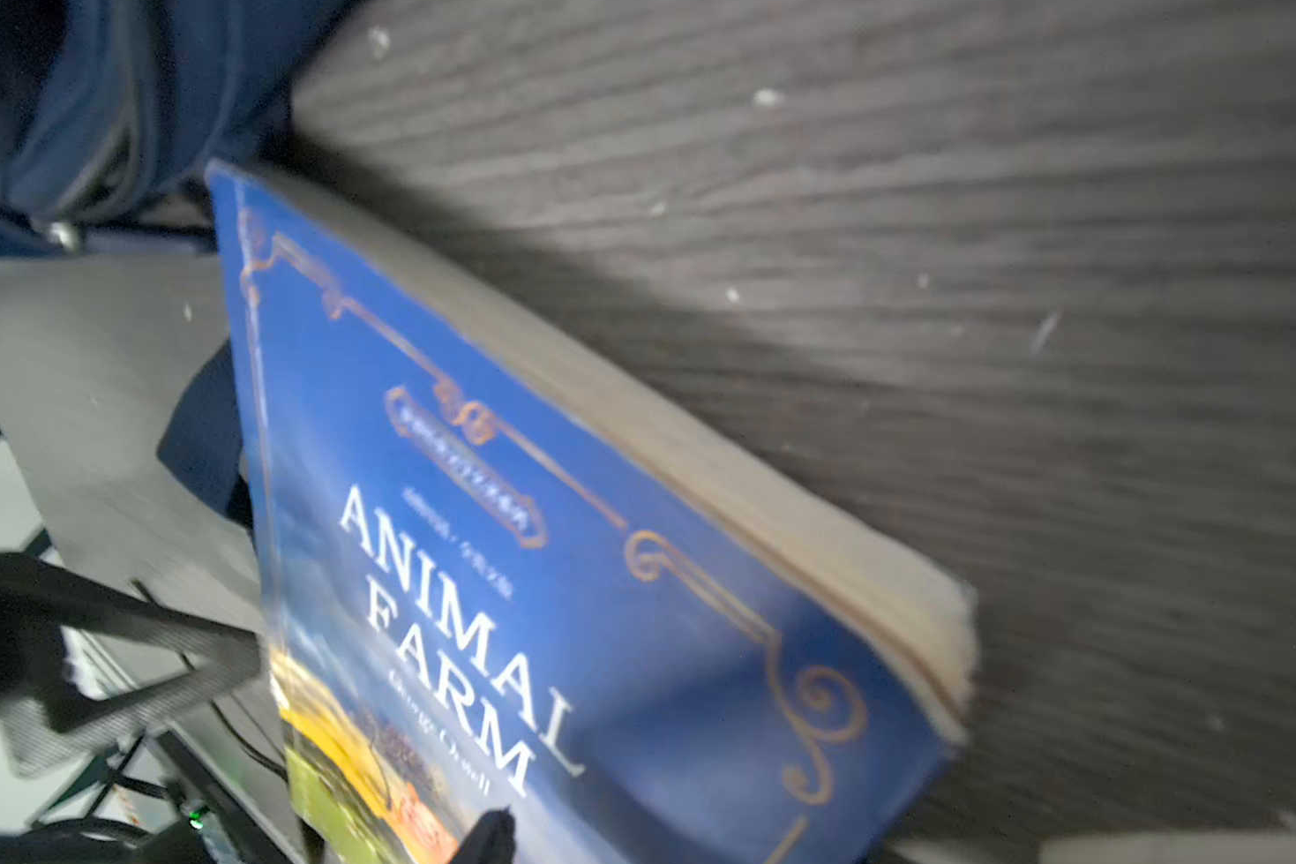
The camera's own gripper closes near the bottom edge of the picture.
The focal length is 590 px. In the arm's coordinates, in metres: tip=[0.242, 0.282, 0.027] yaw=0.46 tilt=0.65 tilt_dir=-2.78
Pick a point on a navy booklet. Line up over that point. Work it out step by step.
Navy booklet: at (588, 633)
Spot straight below the gripper: (657, 837)
Offset right in the image ≈ -0.009 m
Offset up in the image ≈ 0.036 m
Image right, in the arm's axes = (cos(yaw), sin(yaw)) = (cos(0.46), sin(0.46)) = (0.896, 0.444)
Image up, in the arm's axes = (-sin(yaw), cos(yaw)) = (-0.444, 0.896)
Move = offset right · image right + offset up · image up = -0.009 · (0.896, 0.444) + 0.036 · (-0.444, 0.896) = (-0.024, 0.028) m
Goal = tip + move = (0.242, 0.282) + (-0.024, 0.028) = (0.218, 0.310) m
Distance to move = √((-0.024)² + 0.028²) = 0.037 m
Already lined up (within 0.02 m)? 0.037 ≥ 0.02, so no
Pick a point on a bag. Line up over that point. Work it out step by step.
Bag: at (53, 92)
Spot straight below the gripper: (657, 837)
Offset right in the image ≈ -0.102 m
Offset up in the image ≈ 0.103 m
Image right, in the arm's axes = (cos(yaw), sin(yaw)) = (cos(0.46), sin(0.46)) = (0.896, 0.444)
Image up, in the arm's axes = (-sin(yaw), cos(yaw)) = (-0.444, 0.896)
Move = offset right · image right + offset up · image up = -0.102 · (0.896, 0.444) + 0.103 · (-0.444, 0.896) = (-0.137, 0.047) m
Goal = tip + move = (0.242, 0.282) + (-0.137, 0.047) = (0.105, 0.329) m
Distance to move = √((-0.137)² + 0.047²) = 0.145 m
Already lined up (within 0.02 m)? 0.145 ≥ 0.02, so no
